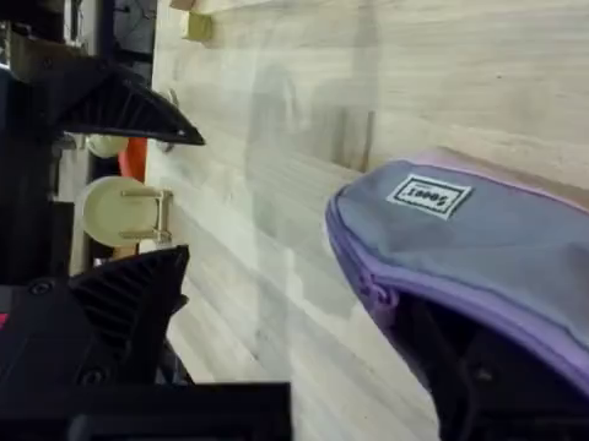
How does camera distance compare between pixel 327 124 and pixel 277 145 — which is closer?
pixel 327 124

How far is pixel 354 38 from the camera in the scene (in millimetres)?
346

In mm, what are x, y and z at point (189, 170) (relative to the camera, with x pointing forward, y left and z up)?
(645, 152, 72)

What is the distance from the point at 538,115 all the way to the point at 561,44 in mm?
35

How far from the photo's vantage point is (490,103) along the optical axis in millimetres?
252

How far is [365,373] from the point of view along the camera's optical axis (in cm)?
34.3

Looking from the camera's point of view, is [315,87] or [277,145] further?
[277,145]

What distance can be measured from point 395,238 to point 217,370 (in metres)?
0.426

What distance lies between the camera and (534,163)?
0.233 meters

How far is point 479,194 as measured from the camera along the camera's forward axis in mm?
223

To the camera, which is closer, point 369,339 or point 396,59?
point 396,59

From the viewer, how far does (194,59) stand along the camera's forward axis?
2.037ft

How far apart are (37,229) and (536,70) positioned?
299mm

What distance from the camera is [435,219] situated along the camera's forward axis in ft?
0.718

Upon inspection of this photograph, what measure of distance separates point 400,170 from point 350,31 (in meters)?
0.154

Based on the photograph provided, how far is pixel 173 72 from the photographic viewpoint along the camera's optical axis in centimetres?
69.6

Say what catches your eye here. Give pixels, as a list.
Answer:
- bag [525, 265]

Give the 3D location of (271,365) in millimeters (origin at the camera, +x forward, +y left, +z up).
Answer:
(457, 23, -148)
